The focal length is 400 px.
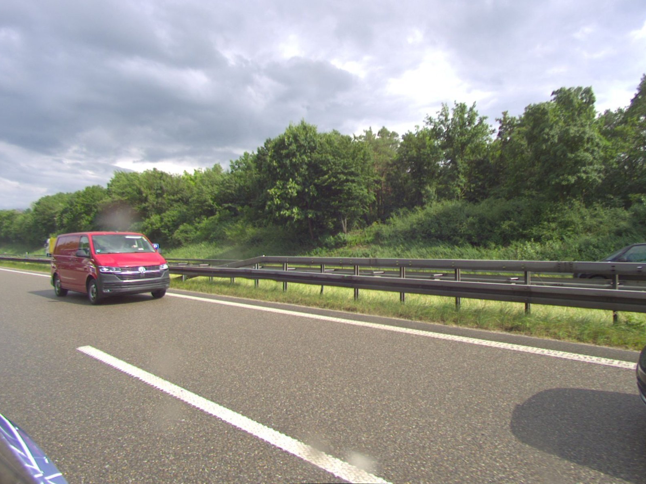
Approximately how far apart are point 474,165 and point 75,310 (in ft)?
149

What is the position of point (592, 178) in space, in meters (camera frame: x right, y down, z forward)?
(20.07, -4.63, 29.17)

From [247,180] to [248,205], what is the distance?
13.4ft

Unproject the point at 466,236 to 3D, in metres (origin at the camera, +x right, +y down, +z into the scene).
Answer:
(12.31, -0.41, 34.10)

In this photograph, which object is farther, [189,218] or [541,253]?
[189,218]

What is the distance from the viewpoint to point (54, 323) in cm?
834

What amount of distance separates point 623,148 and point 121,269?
43040mm

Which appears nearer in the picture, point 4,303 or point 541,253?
point 4,303

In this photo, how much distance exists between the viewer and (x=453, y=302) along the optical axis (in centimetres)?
889

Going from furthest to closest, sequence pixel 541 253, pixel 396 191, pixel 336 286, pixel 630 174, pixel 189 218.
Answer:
1. pixel 189 218
2. pixel 396 191
3. pixel 630 174
4. pixel 541 253
5. pixel 336 286

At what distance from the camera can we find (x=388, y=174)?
54.5 m

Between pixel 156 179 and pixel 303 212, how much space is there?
46.5 metres

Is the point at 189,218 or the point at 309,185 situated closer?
the point at 309,185

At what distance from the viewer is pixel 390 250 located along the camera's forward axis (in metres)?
38.9

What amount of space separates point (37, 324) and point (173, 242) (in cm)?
6647

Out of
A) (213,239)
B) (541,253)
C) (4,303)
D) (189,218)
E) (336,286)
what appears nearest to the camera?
(336,286)

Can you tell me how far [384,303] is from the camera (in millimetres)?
9165

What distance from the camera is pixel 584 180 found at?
29264mm

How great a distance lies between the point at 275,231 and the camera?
180 feet

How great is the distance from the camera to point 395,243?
39038mm

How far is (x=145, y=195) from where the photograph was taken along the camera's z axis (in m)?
79.9

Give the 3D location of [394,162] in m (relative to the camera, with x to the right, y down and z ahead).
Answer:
(9.43, -10.20, 52.50)

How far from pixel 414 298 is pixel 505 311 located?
8.03 feet
